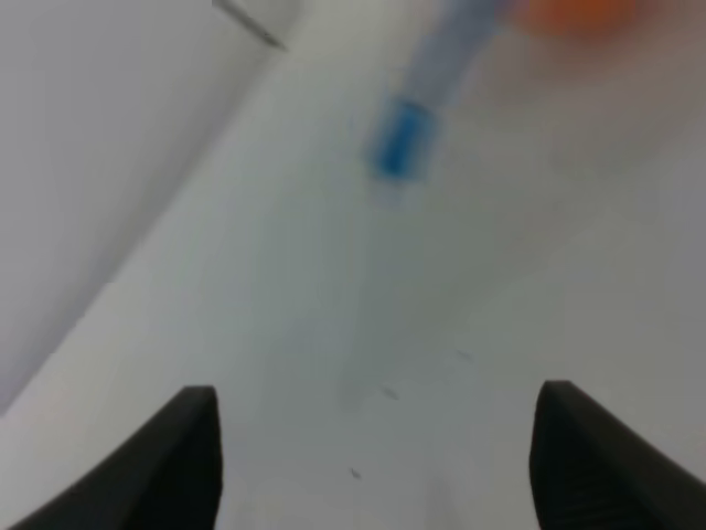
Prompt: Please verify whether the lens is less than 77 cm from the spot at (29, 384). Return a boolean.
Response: true

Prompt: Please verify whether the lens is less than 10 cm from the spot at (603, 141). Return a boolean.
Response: false

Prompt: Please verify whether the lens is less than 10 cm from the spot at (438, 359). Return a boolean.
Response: false

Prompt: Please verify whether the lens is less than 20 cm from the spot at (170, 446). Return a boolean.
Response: true

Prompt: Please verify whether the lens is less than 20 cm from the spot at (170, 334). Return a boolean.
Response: false

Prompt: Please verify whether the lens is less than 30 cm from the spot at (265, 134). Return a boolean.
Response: false

